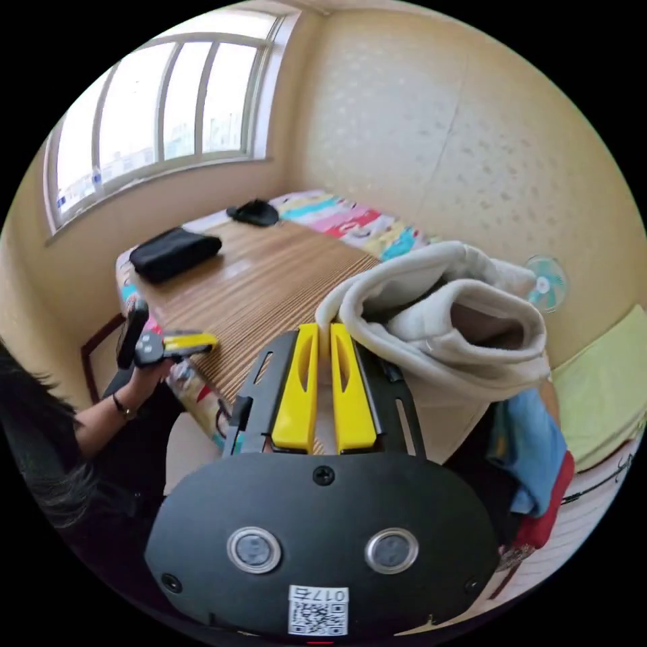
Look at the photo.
Q: Is the point at (232, 271) less than 300 mm from the camera? Yes or no?
A: no
Q: What's the distance from my viewpoint to the point at (402, 202) in millimeters?
A: Looks like 1327 mm.
Q: depth from camera for the point at (247, 343)
Give it in millimeters.
A: The camera is 454 mm from the point at (247, 343).
Q: Next: the point at (294, 213) or the point at (259, 178), which is closer to the camera?
A: The point at (294, 213), I think.
